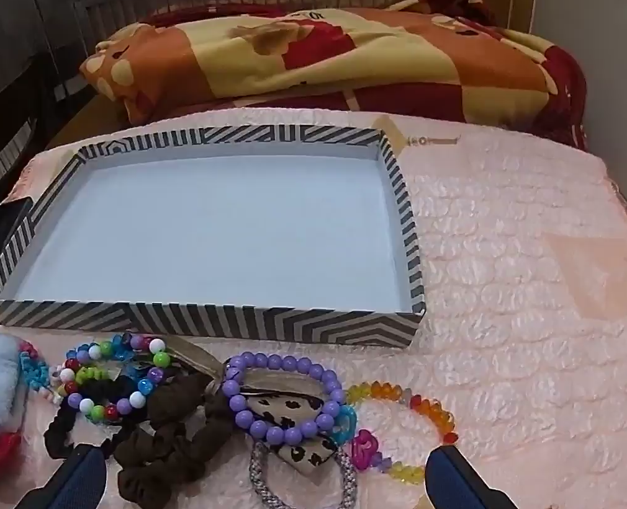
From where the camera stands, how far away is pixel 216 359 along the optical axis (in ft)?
0.711

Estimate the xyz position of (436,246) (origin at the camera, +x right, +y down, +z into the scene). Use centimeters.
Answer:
(10.2, -1.0, 30.8)

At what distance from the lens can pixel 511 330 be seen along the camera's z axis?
0.834 feet

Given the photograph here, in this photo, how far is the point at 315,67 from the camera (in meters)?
0.416

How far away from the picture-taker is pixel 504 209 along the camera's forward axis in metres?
0.354

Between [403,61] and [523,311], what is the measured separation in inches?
11.74

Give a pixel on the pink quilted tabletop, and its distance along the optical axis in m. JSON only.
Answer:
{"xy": [536, 347], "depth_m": 0.245}

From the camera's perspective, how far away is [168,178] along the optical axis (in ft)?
1.209

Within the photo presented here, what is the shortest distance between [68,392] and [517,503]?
28.0cm

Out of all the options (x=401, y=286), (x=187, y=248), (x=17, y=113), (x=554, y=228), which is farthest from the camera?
(x=17, y=113)

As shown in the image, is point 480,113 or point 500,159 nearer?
point 500,159

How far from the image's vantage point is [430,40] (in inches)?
15.92

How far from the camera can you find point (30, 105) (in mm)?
555

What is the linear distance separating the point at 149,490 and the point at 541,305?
30.7cm

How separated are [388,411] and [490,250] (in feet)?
0.591

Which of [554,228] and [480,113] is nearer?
[554,228]

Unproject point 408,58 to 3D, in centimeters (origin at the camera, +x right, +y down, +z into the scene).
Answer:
(11.3, -23.1, 39.5)

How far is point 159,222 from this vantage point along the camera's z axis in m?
0.319
